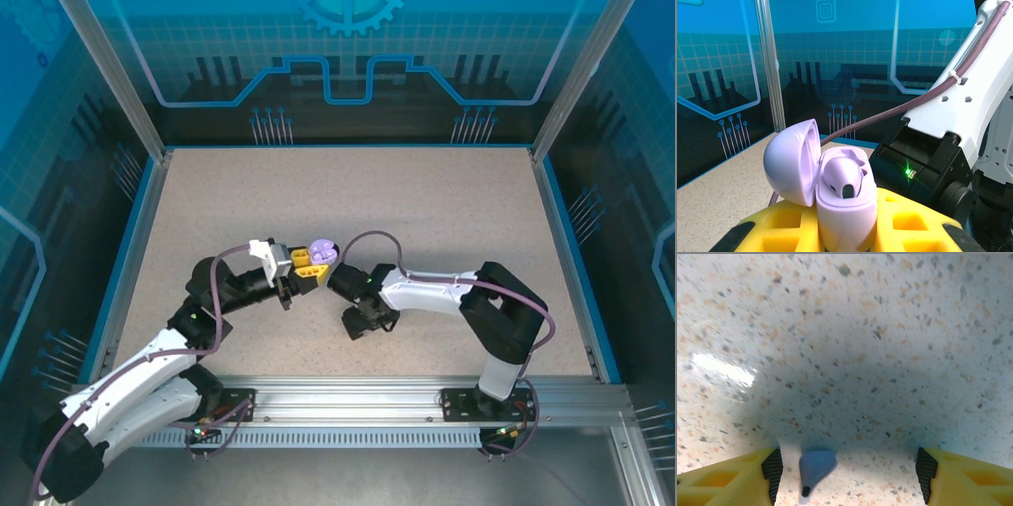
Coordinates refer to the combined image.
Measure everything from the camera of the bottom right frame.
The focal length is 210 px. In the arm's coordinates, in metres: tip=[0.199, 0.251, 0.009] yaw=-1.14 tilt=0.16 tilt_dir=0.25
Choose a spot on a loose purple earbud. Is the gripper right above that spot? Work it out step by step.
Loose purple earbud: at (816, 465)
Going straight down, the gripper lands at: (848, 457)
Error right in the image ≈ -0.014 m
Error up in the image ≈ 0.002 m
Image right, in the arm's axes = (cos(yaw), sin(yaw)) = (cos(-1.14), sin(-1.14)) = (0.418, -0.909)
Image up, in the arm's axes = (-sin(yaw), cos(yaw)) = (0.909, 0.418)
Move = error right · image right + error up · image up = -0.014 · (0.418, -0.909) + 0.002 · (0.909, 0.418) = (-0.004, 0.014) m
Target = tip + move = (0.199, 0.251) + (-0.004, 0.014) = (0.195, 0.265) m
Length of the move = √((-0.004)² + 0.014²) = 0.015 m
Lined up (within 0.02 m)? 0.015 < 0.02, so yes
